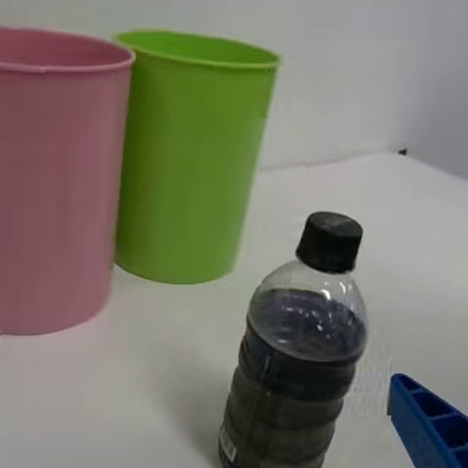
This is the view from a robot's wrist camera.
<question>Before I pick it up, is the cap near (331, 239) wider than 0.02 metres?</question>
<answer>Yes.</answer>
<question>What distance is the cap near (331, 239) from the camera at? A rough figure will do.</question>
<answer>27 centimetres.</answer>
